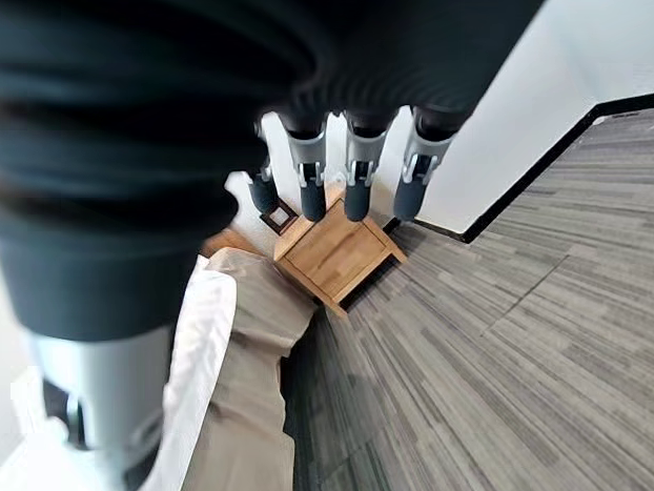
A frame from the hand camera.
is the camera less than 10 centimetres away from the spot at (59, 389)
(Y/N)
Y

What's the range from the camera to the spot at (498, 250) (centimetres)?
101.4 centimetres

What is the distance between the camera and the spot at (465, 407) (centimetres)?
71.8 centimetres

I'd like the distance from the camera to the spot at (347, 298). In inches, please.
59.2 inches

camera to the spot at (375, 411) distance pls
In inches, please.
35.1 inches

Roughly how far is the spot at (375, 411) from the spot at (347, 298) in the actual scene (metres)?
0.652 metres

